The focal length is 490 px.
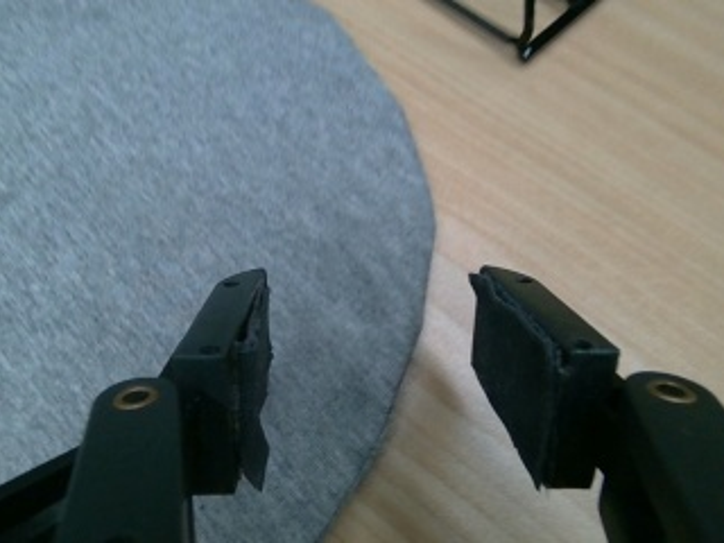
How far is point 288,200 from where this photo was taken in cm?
13.5

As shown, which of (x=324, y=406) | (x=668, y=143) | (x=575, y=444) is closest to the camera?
(x=575, y=444)

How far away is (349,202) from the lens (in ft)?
0.45

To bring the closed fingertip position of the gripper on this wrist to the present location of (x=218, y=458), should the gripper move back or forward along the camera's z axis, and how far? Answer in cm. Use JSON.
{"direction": "back", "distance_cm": 4.4}

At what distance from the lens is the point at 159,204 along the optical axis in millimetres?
130

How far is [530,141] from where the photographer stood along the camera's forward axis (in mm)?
153

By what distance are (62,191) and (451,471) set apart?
123 millimetres

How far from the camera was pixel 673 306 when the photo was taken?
0.13m

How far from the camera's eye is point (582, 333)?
0.236ft

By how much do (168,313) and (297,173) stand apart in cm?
5.2

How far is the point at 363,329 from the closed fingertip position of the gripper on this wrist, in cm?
1.2

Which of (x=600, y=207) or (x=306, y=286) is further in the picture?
(x=600, y=207)

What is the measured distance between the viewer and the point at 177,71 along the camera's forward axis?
0.493 feet

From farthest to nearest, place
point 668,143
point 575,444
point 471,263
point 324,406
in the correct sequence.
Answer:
point 668,143
point 471,263
point 324,406
point 575,444

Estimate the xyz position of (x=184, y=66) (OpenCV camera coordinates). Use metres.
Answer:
(-0.056, -0.065, 0.151)

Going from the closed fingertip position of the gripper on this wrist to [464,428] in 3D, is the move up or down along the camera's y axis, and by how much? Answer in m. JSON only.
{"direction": "down", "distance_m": 0.030}

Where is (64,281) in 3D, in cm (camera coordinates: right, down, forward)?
(-7.5, 0.3, 11.9)

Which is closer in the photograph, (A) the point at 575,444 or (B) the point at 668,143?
(A) the point at 575,444

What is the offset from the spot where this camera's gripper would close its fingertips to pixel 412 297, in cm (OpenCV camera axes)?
(1.1, 0.0, 1.4)

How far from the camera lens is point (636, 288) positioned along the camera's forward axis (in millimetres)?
135

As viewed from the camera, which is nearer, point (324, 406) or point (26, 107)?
point (324, 406)

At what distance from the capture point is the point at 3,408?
0.346 feet

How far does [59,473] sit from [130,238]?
0.08 meters

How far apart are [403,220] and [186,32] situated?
9.7 cm

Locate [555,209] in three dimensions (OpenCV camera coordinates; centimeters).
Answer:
(5.5, -1.8, 14.4)

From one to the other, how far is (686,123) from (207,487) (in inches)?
6.84
